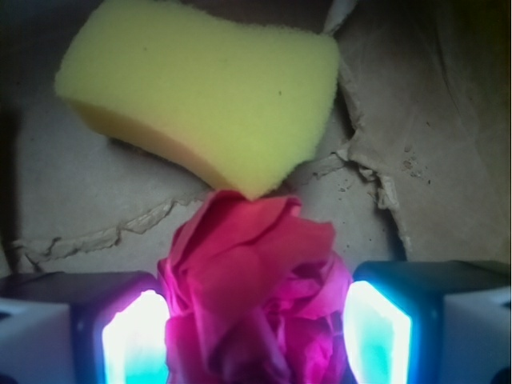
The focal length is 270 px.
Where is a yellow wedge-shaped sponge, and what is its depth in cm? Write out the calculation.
Position in the image: (228, 99)
Endpoints: (177, 163), (210, 16)
Size in pixels = √((210 - 177)² + (163 - 16)²) = 151 px
Real size ≈ 3.4 cm
Depth = focal length · real size / size in pixels = 270 · 3.4 / 151 = 6.1 cm
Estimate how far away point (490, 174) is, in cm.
9.5
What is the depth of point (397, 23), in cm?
9.6
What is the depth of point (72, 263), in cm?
6.9
